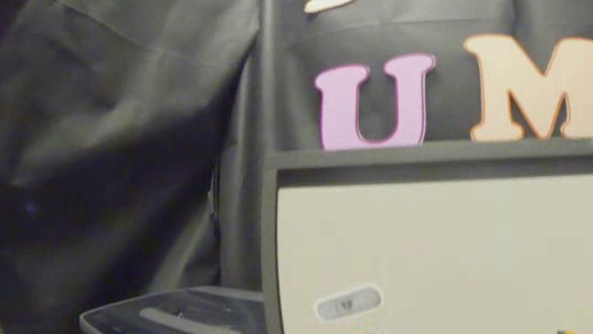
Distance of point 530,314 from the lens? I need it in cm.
Close to 15.8cm.
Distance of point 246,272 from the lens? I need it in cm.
Close to 71.7cm.
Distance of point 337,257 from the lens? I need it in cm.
Close to 21.8cm.
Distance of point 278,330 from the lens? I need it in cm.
Close to 22.8cm.
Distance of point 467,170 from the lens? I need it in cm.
Close to 19.2cm.
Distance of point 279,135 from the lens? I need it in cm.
Close to 72.8cm.
